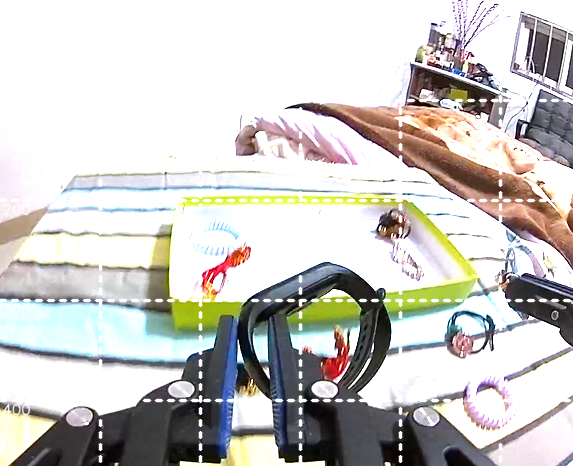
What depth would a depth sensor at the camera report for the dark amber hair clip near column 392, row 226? 369 millimetres.
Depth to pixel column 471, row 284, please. 286 millimetres.
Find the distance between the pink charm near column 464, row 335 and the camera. 252 millimetres.
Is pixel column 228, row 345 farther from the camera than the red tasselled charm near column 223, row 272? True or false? False.
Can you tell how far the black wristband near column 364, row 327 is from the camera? 136 millimetres.
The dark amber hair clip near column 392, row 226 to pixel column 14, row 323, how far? 390 millimetres.
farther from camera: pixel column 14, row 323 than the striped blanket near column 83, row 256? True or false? False.
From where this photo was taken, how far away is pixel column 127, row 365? 197 millimetres.
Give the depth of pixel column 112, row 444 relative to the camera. 59 millimetres.
